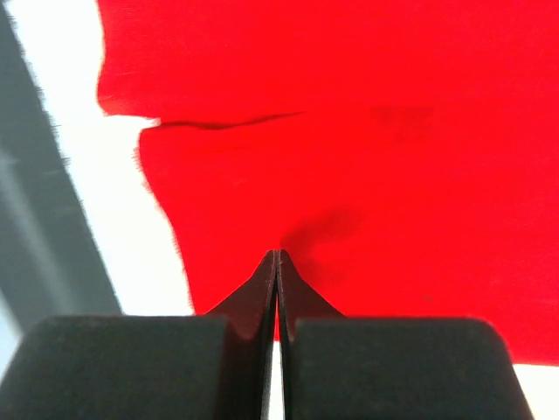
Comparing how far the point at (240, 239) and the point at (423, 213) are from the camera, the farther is the point at (240, 239).
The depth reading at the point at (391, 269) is 5.7 in.
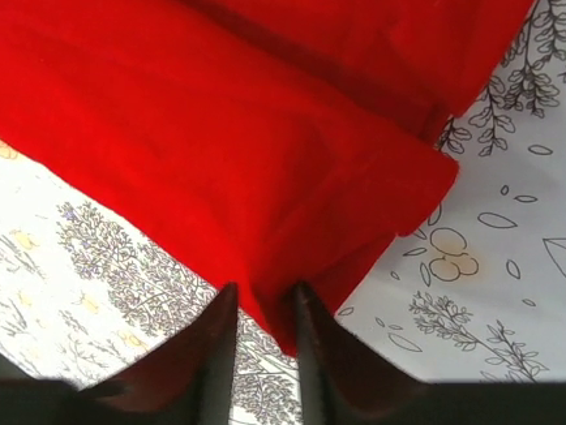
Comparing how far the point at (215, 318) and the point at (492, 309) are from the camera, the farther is the point at (492, 309).
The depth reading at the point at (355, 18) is 4.4 in.
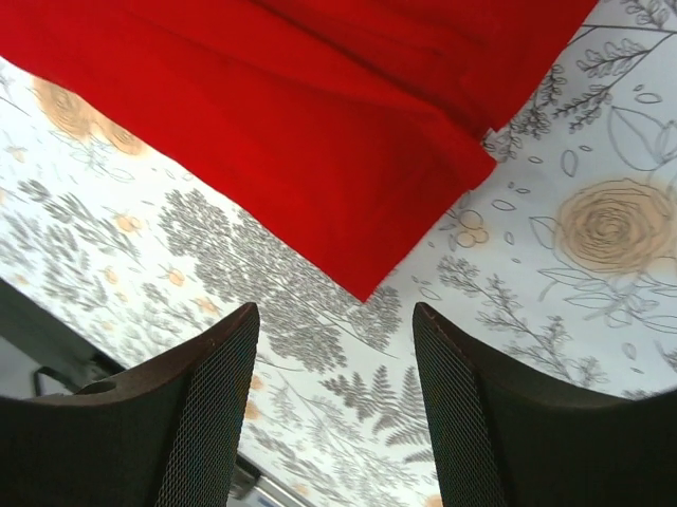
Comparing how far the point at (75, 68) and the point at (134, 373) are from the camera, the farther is the point at (75, 68).
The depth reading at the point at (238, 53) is 6.6 in.
